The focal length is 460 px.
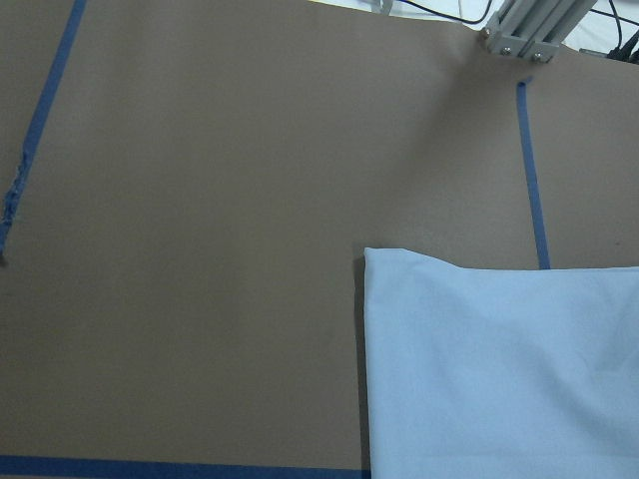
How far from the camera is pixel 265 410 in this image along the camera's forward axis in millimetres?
294

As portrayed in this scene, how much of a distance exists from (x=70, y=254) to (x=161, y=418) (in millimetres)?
124

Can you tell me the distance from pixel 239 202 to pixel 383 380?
164 mm

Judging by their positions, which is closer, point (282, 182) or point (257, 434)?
point (257, 434)

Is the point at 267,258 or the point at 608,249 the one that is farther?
the point at 608,249

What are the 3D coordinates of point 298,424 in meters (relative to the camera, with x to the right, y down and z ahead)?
(-0.014, 0.116, 0.294)

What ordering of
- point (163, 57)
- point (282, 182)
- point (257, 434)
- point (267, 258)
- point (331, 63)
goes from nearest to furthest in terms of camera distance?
point (257, 434) → point (267, 258) → point (282, 182) → point (163, 57) → point (331, 63)

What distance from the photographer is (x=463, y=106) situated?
0.422 metres

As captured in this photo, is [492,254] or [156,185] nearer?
[156,185]

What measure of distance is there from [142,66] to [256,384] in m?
0.267

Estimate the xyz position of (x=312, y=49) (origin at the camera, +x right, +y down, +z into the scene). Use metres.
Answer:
(-0.007, -0.172, 0.414)

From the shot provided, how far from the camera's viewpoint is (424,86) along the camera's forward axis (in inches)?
16.63

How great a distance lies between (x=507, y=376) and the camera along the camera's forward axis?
0.330 meters

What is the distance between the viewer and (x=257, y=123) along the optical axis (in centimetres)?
37.4

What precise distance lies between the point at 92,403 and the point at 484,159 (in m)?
0.350

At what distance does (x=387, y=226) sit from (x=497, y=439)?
167 millimetres

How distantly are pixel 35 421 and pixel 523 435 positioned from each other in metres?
0.309

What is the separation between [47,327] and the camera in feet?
0.950

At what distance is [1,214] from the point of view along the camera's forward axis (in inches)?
12.23

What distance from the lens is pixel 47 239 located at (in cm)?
31.0

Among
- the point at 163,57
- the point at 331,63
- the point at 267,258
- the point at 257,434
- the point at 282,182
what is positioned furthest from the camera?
the point at 331,63

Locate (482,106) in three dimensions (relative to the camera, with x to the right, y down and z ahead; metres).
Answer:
(0.149, -0.125, 0.426)

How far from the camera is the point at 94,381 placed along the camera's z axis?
283 millimetres
